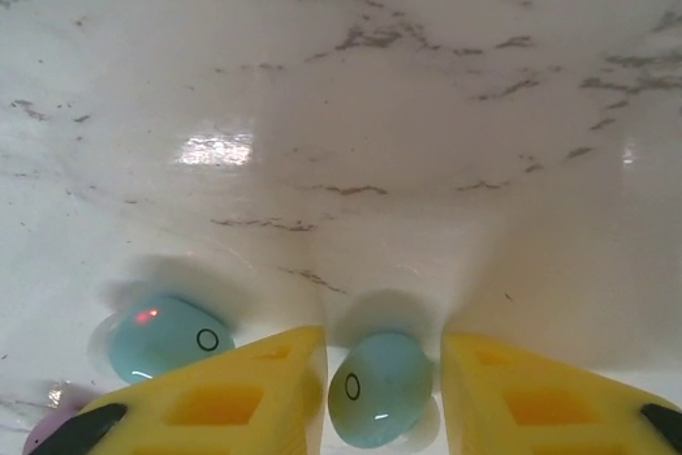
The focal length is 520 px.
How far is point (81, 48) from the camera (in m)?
0.068
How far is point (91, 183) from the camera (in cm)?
8.1
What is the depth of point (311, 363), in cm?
7.8
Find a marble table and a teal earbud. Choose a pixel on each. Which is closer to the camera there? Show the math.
Marble table: at (396, 33), depth ≈ 6.0 cm
Teal earbud: at (380, 387), depth ≈ 8.1 cm
Compare the depths: 6.0 < 8.1
Closer to the camera: marble table
